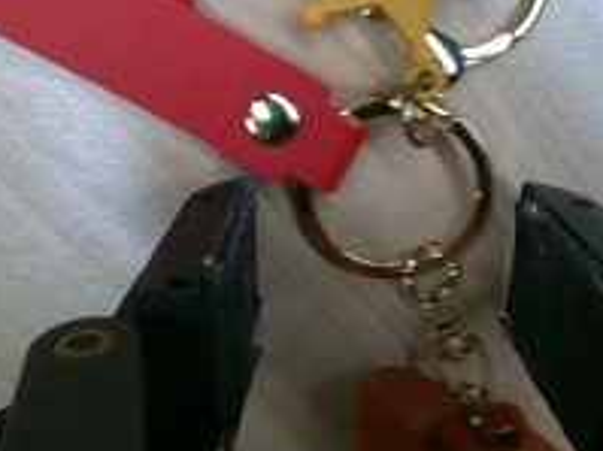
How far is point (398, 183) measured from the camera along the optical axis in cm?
10.5

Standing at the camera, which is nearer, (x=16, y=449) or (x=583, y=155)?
(x=16, y=449)

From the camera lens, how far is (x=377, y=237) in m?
0.108

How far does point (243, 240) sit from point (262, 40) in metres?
0.032

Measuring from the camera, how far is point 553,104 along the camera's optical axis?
0.334ft

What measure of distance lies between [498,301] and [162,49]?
0.224 ft

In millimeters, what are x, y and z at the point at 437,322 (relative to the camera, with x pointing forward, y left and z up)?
(113, -24, -17)

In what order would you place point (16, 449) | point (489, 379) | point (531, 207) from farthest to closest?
point (489, 379), point (531, 207), point (16, 449)

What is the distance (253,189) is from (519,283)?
0.140 feet

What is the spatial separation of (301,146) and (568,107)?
43mm

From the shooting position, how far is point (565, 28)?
3.86 inches

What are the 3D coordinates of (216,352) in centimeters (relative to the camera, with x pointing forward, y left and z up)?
(7.2, 0.9, -1.4)

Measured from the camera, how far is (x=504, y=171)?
0.105 meters

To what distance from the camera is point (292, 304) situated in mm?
111

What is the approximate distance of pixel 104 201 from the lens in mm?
105

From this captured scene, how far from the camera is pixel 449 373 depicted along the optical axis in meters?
0.115
